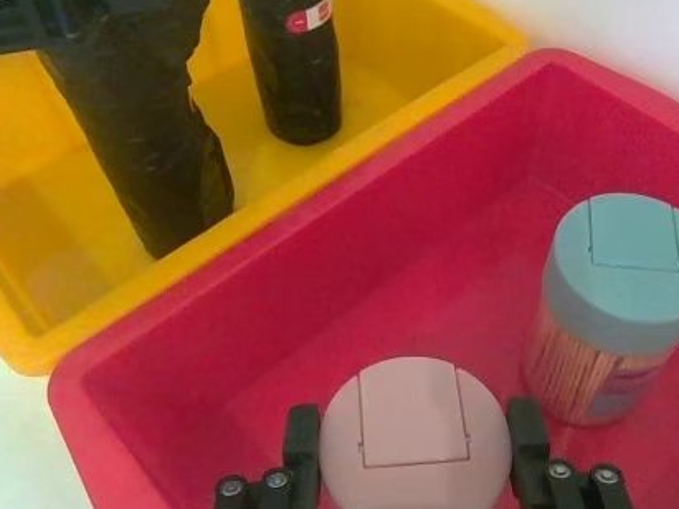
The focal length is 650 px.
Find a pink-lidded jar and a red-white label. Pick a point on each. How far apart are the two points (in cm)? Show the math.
Pink-lidded jar: pixel (412, 470), depth ≈ 15.4 cm
Red-white label: pixel (303, 15), depth ≈ 27.6 cm
Gap across the image ≈ 16.4 cm
Depth gap = 27.6 − 15.4 = 12.2 cm
Straight-line distance = √(gap across the image² + depth gap²) = √(16.4² + 12.2²) = 20.4 cm
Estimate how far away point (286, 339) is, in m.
0.255
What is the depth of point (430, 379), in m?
0.165
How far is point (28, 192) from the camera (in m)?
0.318
